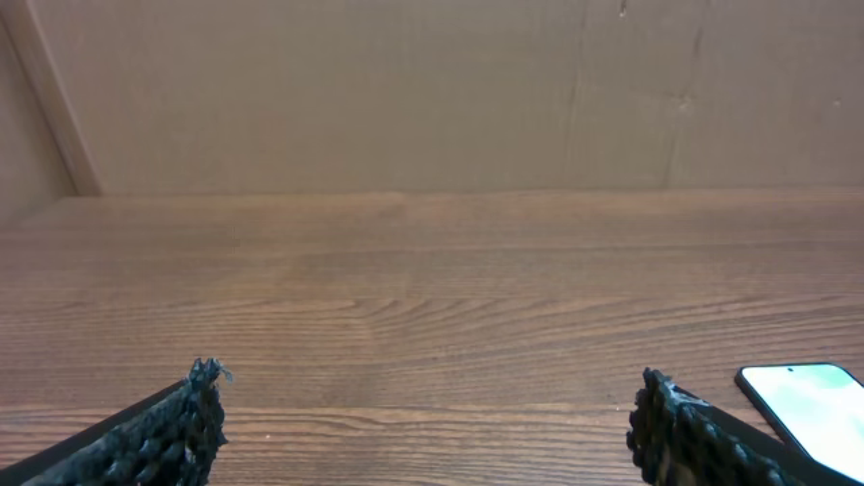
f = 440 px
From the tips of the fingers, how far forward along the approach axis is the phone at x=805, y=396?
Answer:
146 mm
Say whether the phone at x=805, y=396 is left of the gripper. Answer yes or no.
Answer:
no
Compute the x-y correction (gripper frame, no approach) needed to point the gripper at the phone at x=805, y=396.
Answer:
right: 250 mm, then down: 147 mm
